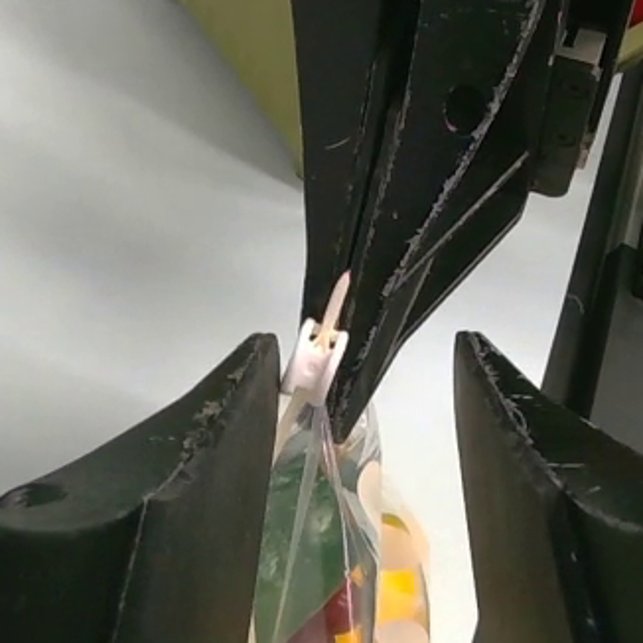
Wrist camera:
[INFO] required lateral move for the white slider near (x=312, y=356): left
